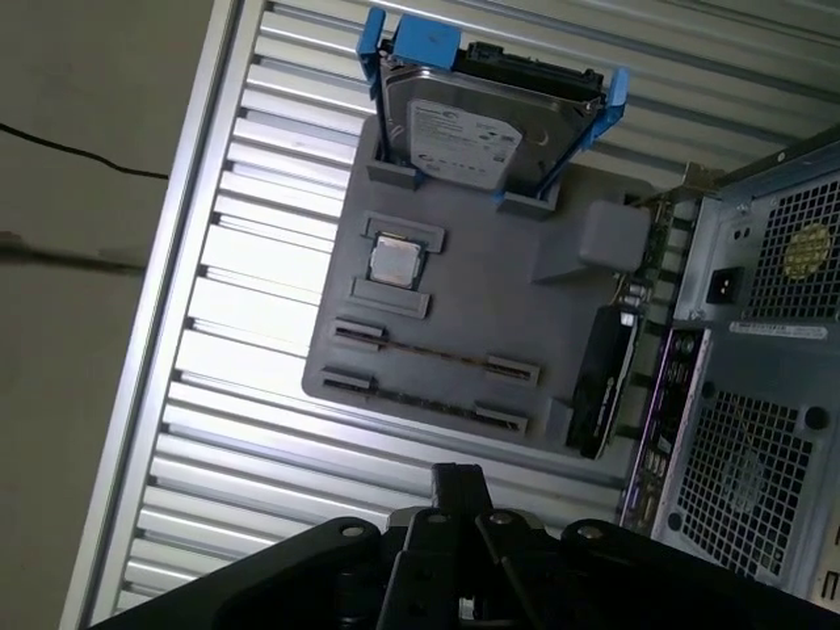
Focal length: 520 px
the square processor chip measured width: 3.5 centimeters
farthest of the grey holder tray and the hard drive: the grey holder tray
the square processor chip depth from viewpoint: 36.0 centimeters
